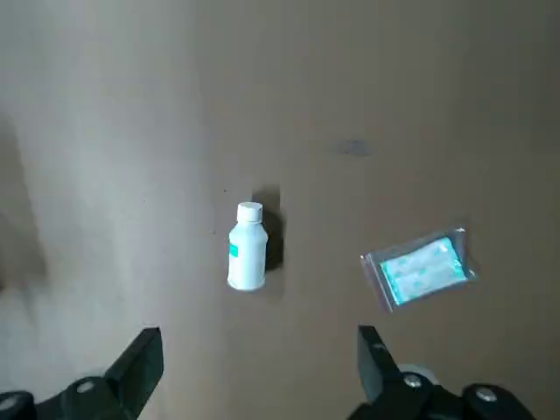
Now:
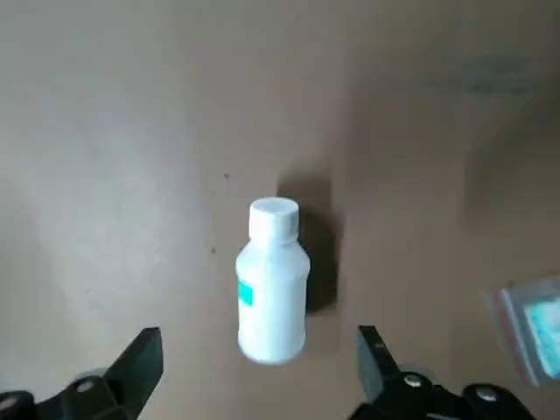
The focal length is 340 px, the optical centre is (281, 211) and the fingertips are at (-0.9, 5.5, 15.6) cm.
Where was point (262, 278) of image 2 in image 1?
[243, 242]
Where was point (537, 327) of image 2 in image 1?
[388, 275]
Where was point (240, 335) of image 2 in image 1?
[228, 276]
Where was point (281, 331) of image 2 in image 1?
[251, 271]
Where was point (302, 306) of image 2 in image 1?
[263, 259]
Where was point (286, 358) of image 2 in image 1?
[254, 288]
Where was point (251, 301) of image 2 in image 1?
[237, 254]
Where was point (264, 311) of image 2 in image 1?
[243, 260]
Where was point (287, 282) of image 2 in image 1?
[256, 245]
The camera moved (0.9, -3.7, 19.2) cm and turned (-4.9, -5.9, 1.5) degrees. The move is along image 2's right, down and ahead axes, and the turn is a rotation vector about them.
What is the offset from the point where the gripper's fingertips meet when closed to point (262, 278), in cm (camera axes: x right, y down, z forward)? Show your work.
In image 1: (243, 242)
Lens distortion: small
With the camera's turn undone = (243, 242) rotated by (4.9, 5.9, -1.5) degrees = (279, 213)
Parallax in y = 213 - 278 = -65 px
Pixels from centre = 213 - 211 = 2 px
Depth = (focal length * move down - pixels from centre * move ahead) / parallax = (340 * (-3.7) - 2 * 19.2) / (-65) = (-1258 - 38.4) / (-65) = -1296.4 / (-65) = 19.9 cm
Right of the camera = (x - centre x) * depth / focal length = (262 - 281) * 19.9 / 340 = -1.1 cm
Down from the camera = (y - centre y) * depth / focal length = (278 - 211) * 19.9 / 340 = 3.9 cm
From the fingertips = (right, down, depth) - fingertips = (-1.1, 3.9, 19.9) - (-0.9, 5.5, 15.6) = (-0.2, -1.6, 4.3) cm
Between the fingers? no
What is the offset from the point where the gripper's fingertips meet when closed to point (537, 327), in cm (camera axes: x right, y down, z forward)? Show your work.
In image 1: (388, 275)
Lens distortion: small
With the camera's turn undone = (388, 275) rotated by (4.9, 5.9, -1.5) degrees = (428, 244)
Parallax in x = 428 - 537 = -109 px
Pixels from centre = 428 - 281 = 147 px
Depth = (focal length * move right - pixels from centre * move ahead) / parallax = (340 * 0.9 - 147 * 19.2) / (-109) = (306 - 2822.4) / (-109) = -2516.4 / (-109) = 23.1 cm
Right of the camera ~ 17.7 cm
Down from the camera ~ 8.0 cm
From the fingertips = (right, down, depth) - fingertips = (17.7, 8.0, 23.1) - (-0.9, 5.5, 15.6) = (18.6, 2.5, 7.5) cm
Between the fingers? no
